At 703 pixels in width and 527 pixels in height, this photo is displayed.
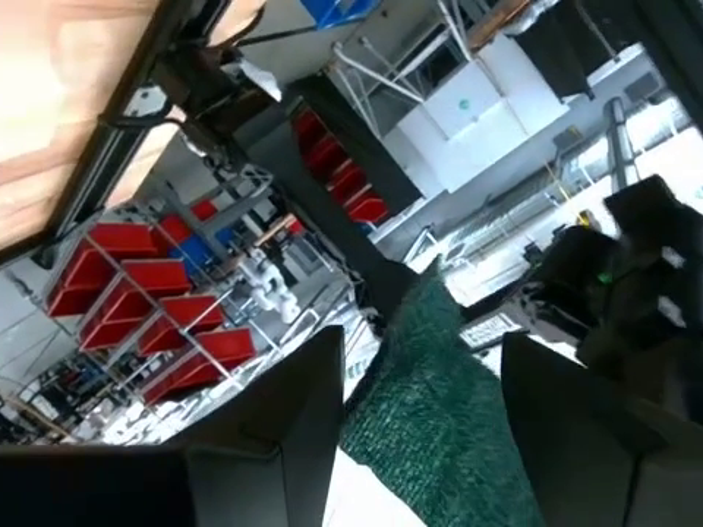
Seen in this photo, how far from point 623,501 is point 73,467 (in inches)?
2.47

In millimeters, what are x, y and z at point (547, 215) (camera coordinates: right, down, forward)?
(1946, -473, 4577)

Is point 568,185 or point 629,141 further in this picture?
point 568,185

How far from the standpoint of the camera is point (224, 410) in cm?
6.6

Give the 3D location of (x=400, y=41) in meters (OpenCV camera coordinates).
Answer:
(0.476, -2.120, 4.493)

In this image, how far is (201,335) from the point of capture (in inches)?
120.12

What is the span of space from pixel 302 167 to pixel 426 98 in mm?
4383

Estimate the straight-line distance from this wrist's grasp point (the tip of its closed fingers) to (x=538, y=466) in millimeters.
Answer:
35

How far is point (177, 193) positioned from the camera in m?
3.58

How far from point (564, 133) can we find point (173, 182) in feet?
11.86

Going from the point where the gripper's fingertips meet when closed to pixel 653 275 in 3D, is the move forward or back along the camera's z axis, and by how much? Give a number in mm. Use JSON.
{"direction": "forward", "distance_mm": 108}

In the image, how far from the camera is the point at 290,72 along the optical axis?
3.98 metres

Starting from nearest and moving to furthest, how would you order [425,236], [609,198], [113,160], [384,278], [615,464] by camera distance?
[615,464], [609,198], [384,278], [113,160], [425,236]

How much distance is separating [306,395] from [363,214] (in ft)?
15.21

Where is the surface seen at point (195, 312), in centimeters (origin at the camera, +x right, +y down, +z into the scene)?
(-98.7, 31.3, 307.1)

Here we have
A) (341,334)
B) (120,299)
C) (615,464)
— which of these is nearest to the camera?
(615,464)

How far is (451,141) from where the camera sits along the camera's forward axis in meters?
4.64

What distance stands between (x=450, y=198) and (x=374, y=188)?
1.10m

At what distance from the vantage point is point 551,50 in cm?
358.6

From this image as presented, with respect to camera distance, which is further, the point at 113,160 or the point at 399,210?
the point at 399,210

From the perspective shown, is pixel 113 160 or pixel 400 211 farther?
pixel 400 211

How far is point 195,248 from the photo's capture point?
3382mm

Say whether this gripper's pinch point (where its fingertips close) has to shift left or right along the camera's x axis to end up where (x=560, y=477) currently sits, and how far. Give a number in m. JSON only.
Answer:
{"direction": "right", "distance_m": 0.017}

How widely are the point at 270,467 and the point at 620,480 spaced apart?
0.04 meters

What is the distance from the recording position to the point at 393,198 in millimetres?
4566

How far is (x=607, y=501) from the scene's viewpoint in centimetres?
6.2

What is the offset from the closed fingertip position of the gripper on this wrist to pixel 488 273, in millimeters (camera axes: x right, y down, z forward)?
(1417, 80, 4743)
